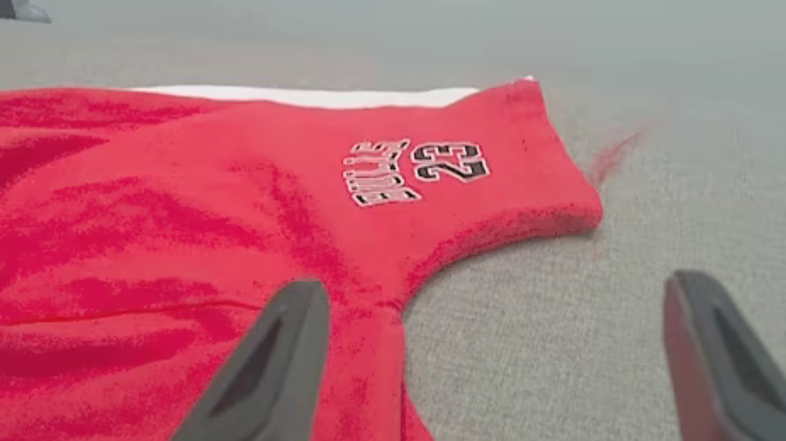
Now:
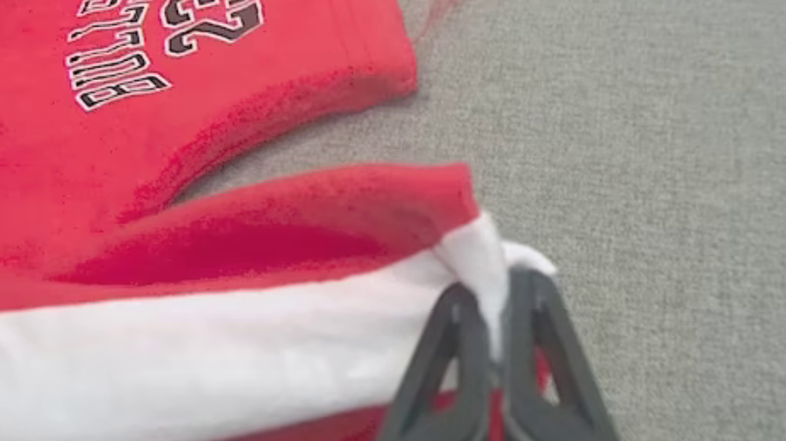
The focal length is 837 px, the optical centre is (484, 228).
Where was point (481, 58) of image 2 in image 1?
[588, 241]
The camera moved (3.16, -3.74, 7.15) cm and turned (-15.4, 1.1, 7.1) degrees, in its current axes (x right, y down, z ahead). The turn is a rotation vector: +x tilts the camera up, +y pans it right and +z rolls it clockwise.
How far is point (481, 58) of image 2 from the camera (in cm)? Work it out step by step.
Same point in image 1: (588, 241)
Lens distortion: small
Without the rotation = (588, 241) rotated by (15.4, -1.1, -7.1) degrees = (562, 0)
Shift in x = 562 - 481 = 81 px
Pixels from centre = 562 - 484 = 78 px
Depth = (focal length * move right - pixels from centre * move ahead) / shift = (837 * 3.16 - 78 * 7.15) / 81 = (2644.92 - 557.7) / 81 = 2087.22 / 81 = 25.8 cm
